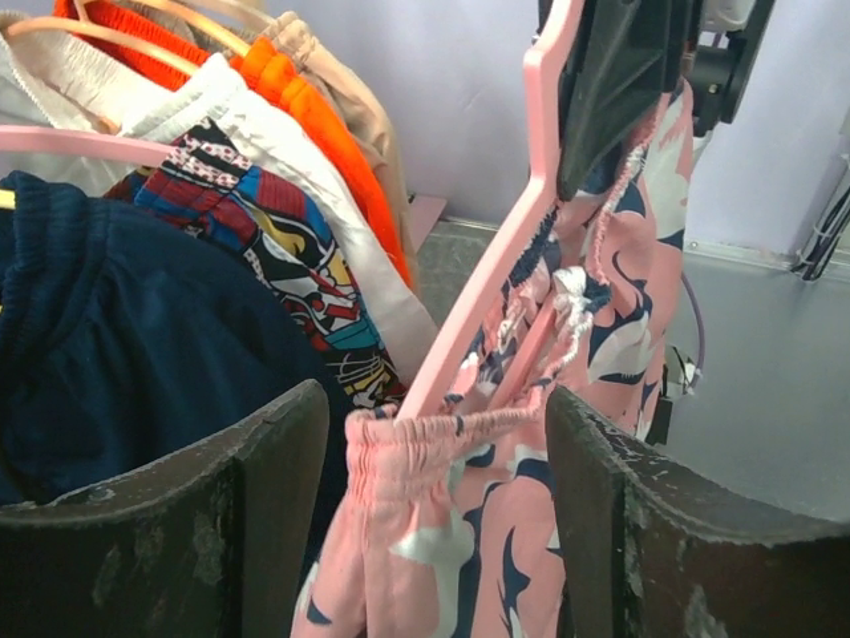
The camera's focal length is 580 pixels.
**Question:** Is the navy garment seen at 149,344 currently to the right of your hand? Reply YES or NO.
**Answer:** NO.

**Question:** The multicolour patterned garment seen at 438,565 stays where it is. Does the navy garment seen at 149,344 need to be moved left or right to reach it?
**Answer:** Right.

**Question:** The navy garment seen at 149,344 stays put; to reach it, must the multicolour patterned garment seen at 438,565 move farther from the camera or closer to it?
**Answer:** Farther.

